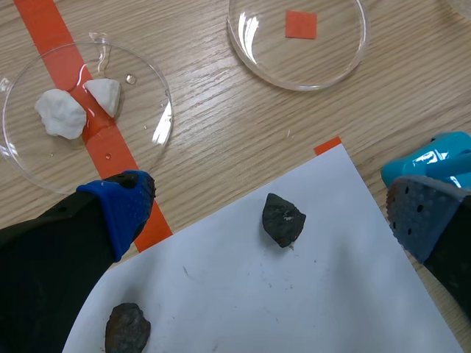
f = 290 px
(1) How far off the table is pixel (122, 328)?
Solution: 17 millimetres
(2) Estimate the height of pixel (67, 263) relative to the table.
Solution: 84 millimetres
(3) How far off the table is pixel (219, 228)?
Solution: 0 millimetres
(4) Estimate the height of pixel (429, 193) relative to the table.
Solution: 84 millimetres
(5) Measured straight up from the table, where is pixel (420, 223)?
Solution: 78 millimetres
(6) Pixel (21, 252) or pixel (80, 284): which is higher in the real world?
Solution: Pixel (21, 252)
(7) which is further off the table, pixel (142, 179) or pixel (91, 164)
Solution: Pixel (142, 179)
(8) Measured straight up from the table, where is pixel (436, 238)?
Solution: 84 millimetres
